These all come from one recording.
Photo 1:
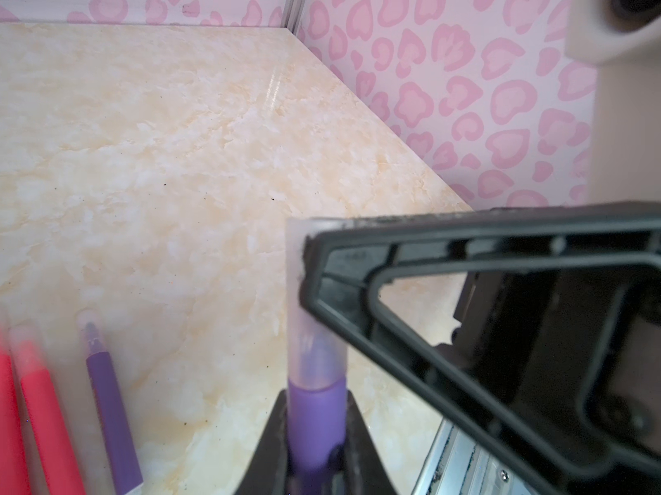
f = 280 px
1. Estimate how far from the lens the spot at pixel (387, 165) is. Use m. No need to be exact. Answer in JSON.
{"answer_m": 0.55}
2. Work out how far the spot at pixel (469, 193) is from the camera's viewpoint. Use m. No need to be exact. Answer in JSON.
{"answer_m": 0.65}
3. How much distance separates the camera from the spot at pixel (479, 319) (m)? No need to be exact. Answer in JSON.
{"answer_m": 0.09}
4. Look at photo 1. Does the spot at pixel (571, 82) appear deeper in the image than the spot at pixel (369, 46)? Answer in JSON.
{"answer": false}
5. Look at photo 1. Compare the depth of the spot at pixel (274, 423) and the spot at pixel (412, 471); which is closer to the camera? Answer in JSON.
{"answer": "spot at pixel (274, 423)"}
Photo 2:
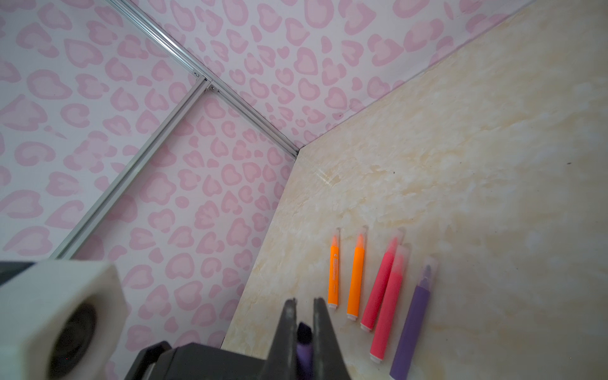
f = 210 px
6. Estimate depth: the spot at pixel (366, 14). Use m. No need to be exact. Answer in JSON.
{"answer_m": 0.46}
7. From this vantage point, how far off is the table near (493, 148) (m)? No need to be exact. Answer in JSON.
{"answer_m": 0.27}
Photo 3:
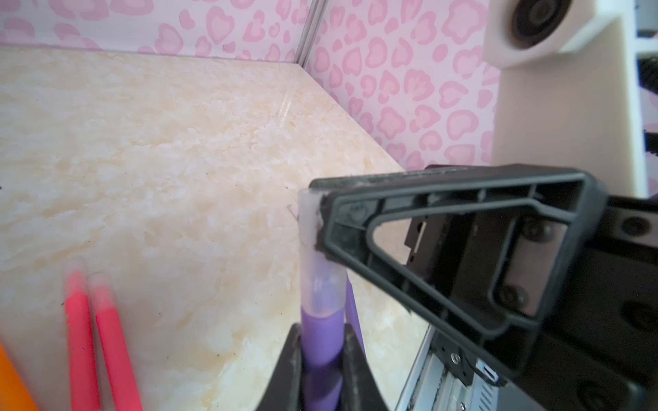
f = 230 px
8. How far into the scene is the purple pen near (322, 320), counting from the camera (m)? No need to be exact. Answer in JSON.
{"answer_m": 0.07}
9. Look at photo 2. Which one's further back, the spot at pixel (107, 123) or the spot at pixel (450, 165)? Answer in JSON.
{"answer": "spot at pixel (107, 123)"}
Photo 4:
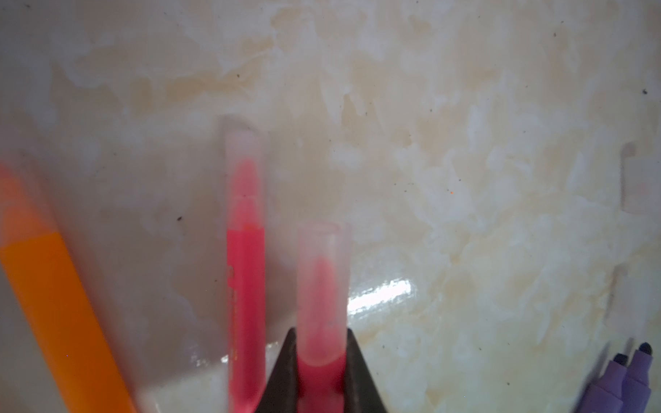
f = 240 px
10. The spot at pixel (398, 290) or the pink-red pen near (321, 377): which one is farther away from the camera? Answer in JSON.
{"answer": "spot at pixel (398, 290)"}
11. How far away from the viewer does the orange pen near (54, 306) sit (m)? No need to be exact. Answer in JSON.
{"answer_m": 0.08}
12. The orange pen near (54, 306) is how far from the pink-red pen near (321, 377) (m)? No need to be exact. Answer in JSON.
{"answer_m": 0.09}
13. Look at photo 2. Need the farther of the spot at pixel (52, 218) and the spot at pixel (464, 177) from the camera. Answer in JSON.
{"answer": "spot at pixel (52, 218)"}
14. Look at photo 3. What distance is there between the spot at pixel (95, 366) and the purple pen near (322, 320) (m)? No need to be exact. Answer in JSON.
{"answer_m": 0.25}
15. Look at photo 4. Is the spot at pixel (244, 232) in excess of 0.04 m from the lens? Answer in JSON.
{"answer": true}
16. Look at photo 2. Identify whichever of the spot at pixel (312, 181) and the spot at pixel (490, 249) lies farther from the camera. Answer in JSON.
{"answer": "spot at pixel (312, 181)"}
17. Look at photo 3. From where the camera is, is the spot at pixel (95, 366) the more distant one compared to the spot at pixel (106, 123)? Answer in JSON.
{"answer": false}
